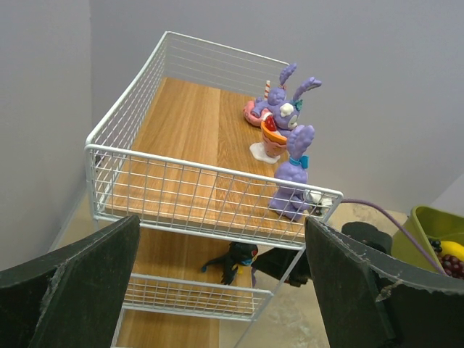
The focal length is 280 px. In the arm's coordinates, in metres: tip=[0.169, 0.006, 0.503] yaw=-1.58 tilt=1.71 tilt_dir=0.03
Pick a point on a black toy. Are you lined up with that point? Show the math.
Black toy: at (242, 254)
Going straight down, the gripper lands at: (193, 299)
Error right in the image ≈ 0.073 m
Error up in the image ≈ 0.126 m
Image right, in the arm's axes = (cos(yaw), sin(yaw)) = (cos(-1.58), sin(-1.58)) = (-0.009, -1.000)
Image up, in the arm's axes = (-sin(yaw), cos(yaw)) = (1.000, -0.009)
Move = error right × image right + error up × image up = 0.073 × (-0.009, -1.000) + 0.126 × (1.000, -0.009) = (0.125, -0.074) m
Goal = tip + move = (0.169, 0.006) + (0.125, -0.074) = (0.294, -0.068) m
Length of the move = √(0.125² + (-0.074)²) = 0.145 m
Lined up (within 0.02 m)? 0.145 ≥ 0.02, so no
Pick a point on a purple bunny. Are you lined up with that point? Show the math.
Purple bunny: at (286, 112)
Going straight down, the gripper lands at: (193, 299)
Error right in the image ≈ 0.067 m
Error up in the image ≈ 0.175 m
Image right, in the arm's axes = (cos(yaw), sin(yaw)) = (cos(-1.58), sin(-1.58)) = (-0.009, -1.000)
Image up, in the arm's axes = (-sin(yaw), cos(yaw)) = (1.000, -0.009)
Move = error right × image right + error up × image up = 0.067 × (-0.009, -1.000) + 0.175 × (1.000, -0.009) = (0.174, -0.069) m
Goal = tip + move = (0.169, 0.006) + (0.174, -0.069) = (0.343, -0.063) m
Length of the move = √(0.174² + (-0.069)²) = 0.187 m
Lined up (within 0.02 m)? 0.187 ≥ 0.02, so no
